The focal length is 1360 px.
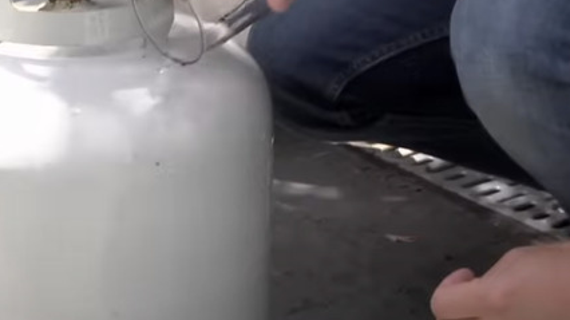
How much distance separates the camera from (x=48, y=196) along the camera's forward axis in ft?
2.64

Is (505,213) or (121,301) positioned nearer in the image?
(121,301)

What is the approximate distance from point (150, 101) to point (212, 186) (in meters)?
0.07

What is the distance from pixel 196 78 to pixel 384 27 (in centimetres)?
24

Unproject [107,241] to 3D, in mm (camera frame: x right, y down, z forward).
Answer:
(-107, 49, 821)

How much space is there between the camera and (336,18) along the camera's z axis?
1066 millimetres

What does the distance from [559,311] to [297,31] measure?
37 cm

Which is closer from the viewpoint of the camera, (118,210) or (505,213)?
(118,210)

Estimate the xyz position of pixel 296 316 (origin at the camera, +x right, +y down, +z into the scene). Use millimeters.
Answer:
(9, 130, 1144)

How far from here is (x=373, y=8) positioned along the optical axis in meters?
1.06

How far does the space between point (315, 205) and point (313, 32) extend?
0.33 meters

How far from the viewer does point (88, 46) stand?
855 mm

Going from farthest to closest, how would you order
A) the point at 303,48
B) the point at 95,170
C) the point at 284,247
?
1. the point at 284,247
2. the point at 303,48
3. the point at 95,170

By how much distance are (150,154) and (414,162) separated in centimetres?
69

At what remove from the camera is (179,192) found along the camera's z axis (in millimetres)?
829

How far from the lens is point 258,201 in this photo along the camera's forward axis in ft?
2.94

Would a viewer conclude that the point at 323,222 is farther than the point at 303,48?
Yes

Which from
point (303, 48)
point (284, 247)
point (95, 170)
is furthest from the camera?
point (284, 247)

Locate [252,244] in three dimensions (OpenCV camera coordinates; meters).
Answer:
(-0.02, 0.06, 0.90)

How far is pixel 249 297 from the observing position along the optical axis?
907mm

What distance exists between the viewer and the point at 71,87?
82 cm

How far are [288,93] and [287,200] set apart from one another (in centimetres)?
30

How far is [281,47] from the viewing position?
1091 millimetres
